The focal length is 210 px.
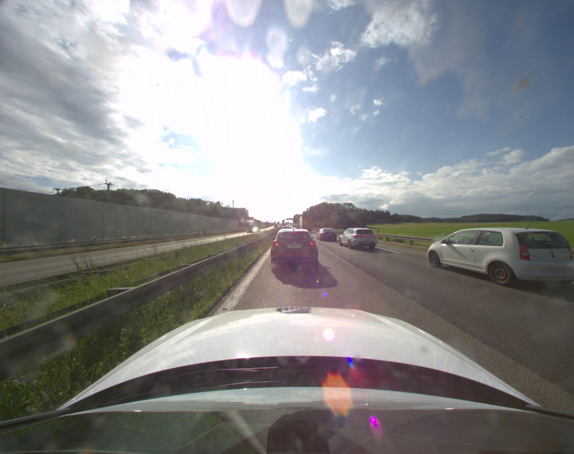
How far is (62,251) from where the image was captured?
17554mm

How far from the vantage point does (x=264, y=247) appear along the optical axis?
576 inches

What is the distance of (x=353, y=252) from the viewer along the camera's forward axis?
12598 mm

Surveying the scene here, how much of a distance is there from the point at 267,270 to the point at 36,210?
28.1 m

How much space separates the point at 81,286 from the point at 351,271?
22.4 feet

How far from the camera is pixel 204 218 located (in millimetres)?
64025

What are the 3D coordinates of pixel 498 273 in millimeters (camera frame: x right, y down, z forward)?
(5377, 1215, 5569)

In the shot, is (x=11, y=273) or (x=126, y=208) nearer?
(x=11, y=273)

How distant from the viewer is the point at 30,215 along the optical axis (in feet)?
68.2

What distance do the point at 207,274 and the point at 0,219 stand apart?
88.5 ft

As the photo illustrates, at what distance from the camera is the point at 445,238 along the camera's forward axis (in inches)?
293

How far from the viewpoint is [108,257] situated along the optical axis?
14.6 meters

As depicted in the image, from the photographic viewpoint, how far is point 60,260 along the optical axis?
13.8 meters

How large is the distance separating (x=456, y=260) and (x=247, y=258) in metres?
7.68

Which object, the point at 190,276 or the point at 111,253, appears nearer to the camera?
the point at 190,276

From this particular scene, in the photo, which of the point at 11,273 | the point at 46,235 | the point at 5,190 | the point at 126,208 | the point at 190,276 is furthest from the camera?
the point at 126,208

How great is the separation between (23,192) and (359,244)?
30.7 metres

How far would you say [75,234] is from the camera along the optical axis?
2520 cm

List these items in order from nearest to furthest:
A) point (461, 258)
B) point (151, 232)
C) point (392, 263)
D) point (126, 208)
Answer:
point (461, 258), point (392, 263), point (126, 208), point (151, 232)

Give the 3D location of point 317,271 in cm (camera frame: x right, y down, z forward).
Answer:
(89, 154, 727)

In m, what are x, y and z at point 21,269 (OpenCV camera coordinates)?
(-13.19, 2.10, 10.51)

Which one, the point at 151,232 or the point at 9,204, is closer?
the point at 9,204

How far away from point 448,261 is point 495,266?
1570 millimetres
